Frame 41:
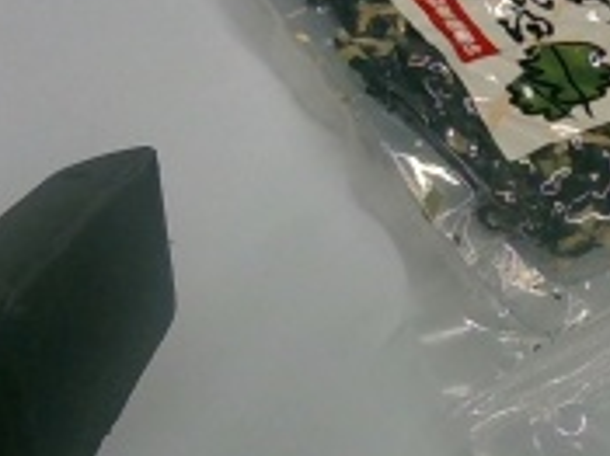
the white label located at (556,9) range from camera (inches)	9
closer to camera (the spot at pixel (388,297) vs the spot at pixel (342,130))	spot at pixel (388,297)
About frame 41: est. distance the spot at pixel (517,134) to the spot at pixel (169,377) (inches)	4
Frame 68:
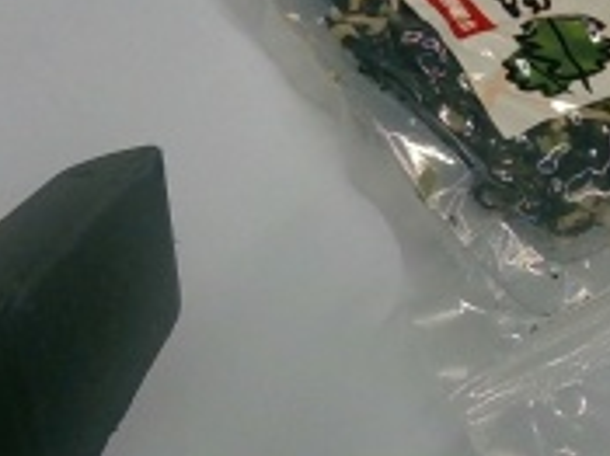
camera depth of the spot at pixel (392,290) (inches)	7
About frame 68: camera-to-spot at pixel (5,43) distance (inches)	10
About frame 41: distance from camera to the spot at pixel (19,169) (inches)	8
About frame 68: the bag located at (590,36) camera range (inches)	8
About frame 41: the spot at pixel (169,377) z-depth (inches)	7
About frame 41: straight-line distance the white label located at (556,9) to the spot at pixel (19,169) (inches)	6
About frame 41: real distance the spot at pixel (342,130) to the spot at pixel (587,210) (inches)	3
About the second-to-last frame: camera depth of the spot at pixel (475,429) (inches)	6
